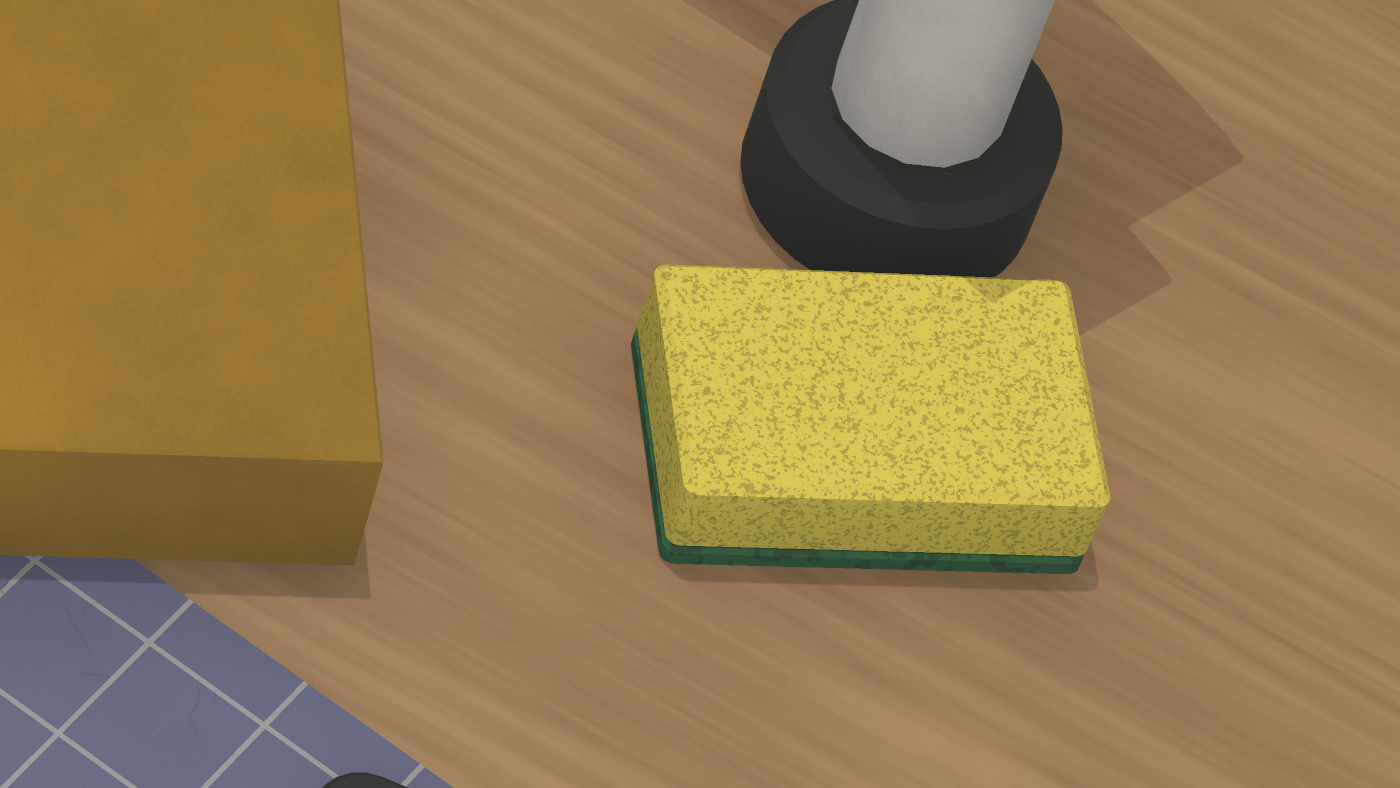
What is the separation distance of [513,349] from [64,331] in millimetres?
120

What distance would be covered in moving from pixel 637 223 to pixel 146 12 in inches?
5.01

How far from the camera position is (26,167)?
46.87 inches

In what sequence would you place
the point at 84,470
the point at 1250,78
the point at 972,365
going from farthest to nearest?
1. the point at 1250,78
2. the point at 972,365
3. the point at 84,470

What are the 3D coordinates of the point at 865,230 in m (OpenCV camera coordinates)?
(0.037, -0.037, 1.253)

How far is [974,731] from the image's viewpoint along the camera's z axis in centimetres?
120.8

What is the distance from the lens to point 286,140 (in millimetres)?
1210

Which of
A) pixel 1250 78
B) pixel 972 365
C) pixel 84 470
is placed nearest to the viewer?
pixel 84 470

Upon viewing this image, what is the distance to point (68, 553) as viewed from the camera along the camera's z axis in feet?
3.867

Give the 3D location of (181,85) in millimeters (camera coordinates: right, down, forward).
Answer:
(-114, -68, 1213)

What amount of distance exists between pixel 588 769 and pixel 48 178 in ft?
0.564

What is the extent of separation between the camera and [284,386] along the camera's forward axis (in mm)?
1170

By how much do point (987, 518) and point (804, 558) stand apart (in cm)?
4.1

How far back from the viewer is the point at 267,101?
1216 mm

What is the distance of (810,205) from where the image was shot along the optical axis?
125.7cm

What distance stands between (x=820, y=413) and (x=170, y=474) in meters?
0.148

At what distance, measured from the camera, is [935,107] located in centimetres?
123.9

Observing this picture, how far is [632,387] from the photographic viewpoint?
124.5 cm

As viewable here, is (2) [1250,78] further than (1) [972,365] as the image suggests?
Yes

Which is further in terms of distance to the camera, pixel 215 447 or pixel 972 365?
pixel 972 365

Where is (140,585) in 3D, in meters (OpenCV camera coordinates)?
(-0.119, 0.041, 1.180)

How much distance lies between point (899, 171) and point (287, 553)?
0.171 metres
